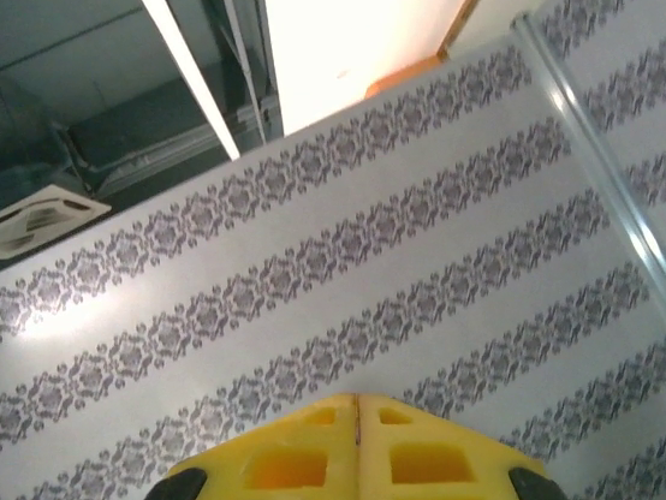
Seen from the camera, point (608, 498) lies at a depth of 717 millimetres.
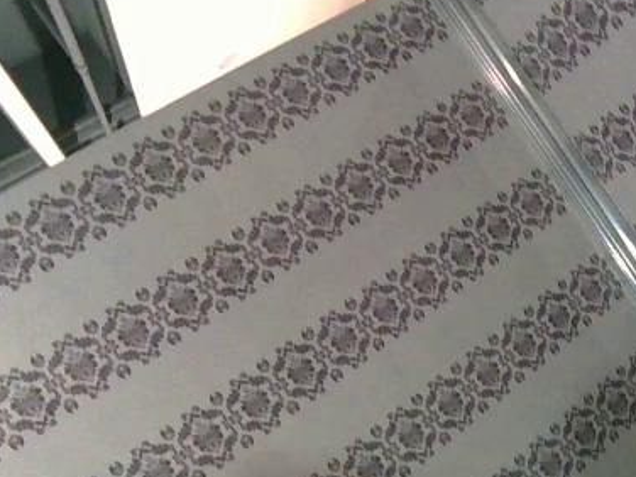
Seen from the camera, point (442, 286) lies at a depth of 783 millimetres.
